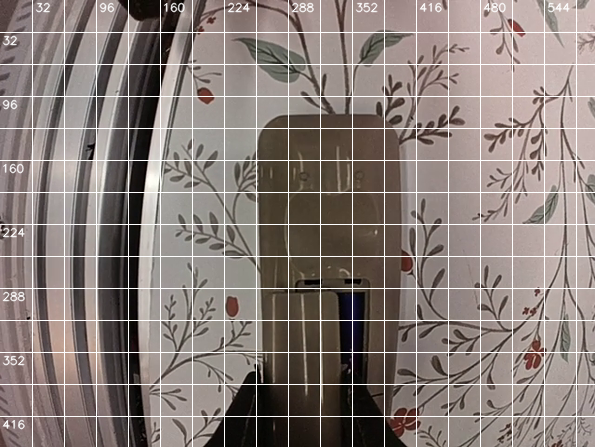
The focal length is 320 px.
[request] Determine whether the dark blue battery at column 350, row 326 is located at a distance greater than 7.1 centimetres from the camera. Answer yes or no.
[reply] yes
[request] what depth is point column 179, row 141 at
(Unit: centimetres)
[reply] 12.3 centimetres
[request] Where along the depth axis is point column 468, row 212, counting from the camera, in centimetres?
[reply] 11.8 centimetres
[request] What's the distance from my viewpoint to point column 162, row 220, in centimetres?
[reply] 12.4 centimetres
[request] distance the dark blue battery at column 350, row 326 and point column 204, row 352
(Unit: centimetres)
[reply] 6.7 centimetres
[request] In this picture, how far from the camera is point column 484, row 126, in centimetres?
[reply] 11.6 centimetres
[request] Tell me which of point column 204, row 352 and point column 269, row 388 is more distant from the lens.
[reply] point column 204, row 352
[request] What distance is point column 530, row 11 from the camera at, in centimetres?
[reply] 11.2 centimetres
